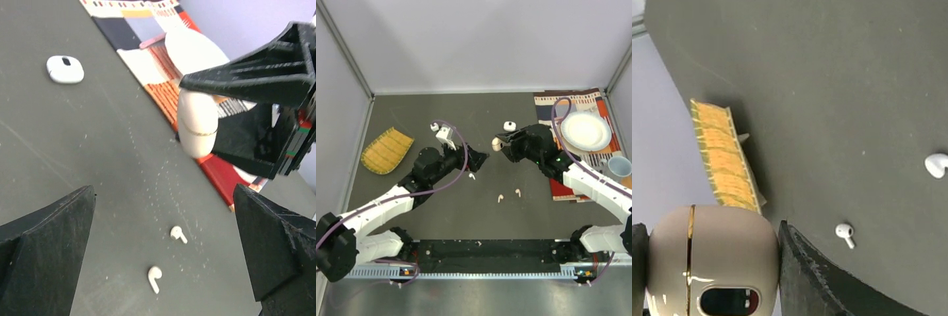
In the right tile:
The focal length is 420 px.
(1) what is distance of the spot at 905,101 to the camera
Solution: 13.1 in, roughly.
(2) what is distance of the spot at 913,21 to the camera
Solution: 11.8 in, roughly.
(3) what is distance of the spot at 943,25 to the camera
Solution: 11.2 in, roughly.
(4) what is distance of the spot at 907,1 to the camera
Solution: 11.7 in, roughly.
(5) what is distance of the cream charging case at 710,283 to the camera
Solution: 5.1 in, roughly.
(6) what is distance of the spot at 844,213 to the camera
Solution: 18.4 in, roughly.
